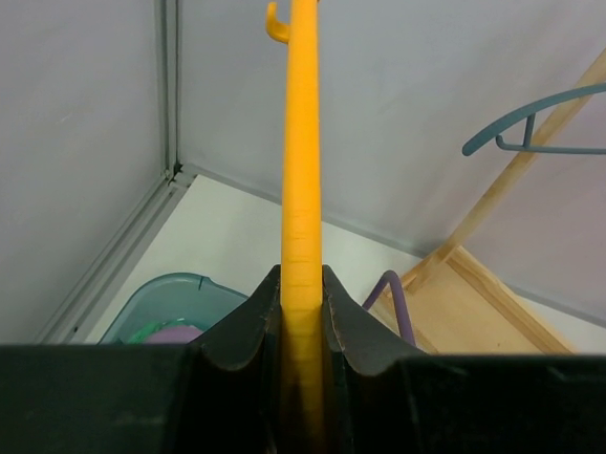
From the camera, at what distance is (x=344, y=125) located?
0.696m

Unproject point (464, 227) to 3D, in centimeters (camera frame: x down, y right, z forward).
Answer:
(0.0, 24.6, 62.2)

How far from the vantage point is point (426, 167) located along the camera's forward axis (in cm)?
71.4

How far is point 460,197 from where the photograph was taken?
2.431 feet

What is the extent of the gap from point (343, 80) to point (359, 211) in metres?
0.281

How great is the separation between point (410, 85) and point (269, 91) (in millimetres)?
230

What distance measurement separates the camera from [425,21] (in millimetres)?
545

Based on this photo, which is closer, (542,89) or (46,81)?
(46,81)

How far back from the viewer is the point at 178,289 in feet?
1.957

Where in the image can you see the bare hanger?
[302, 128]

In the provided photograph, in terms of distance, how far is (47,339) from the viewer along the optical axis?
62.2 cm

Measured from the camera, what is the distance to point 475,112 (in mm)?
618

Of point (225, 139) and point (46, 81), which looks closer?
point (46, 81)

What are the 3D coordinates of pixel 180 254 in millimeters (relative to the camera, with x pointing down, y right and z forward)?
(48, -214, 716)

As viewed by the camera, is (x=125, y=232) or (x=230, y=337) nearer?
(x=230, y=337)

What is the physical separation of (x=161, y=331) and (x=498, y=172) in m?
0.578

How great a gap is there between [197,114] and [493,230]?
1.966 feet

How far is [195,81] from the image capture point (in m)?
0.711
